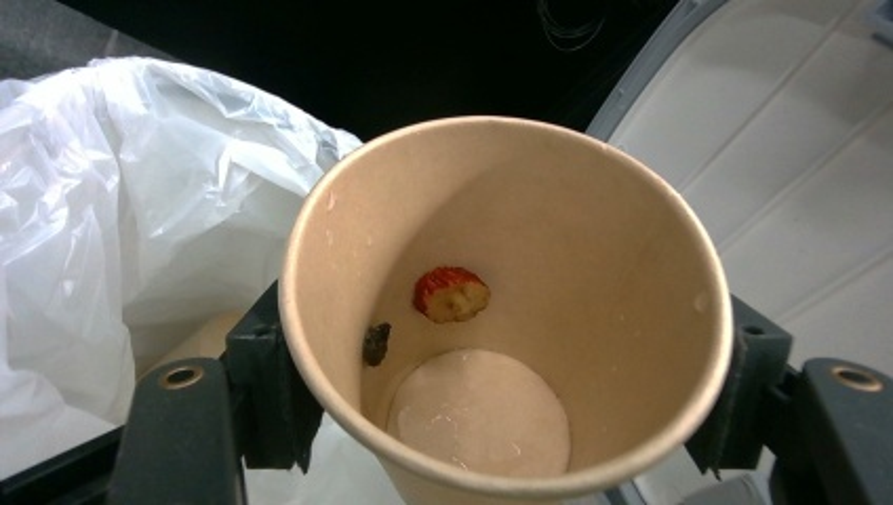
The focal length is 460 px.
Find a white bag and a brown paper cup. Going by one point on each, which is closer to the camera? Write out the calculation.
White bag: pixel (127, 211), depth ≈ 16.2 cm
Brown paper cup: pixel (588, 243), depth ≈ 10.5 cm
Depths: 10.5 < 16.2
Closer: brown paper cup
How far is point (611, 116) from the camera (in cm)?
21.8
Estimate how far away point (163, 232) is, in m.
0.175
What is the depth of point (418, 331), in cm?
14.5
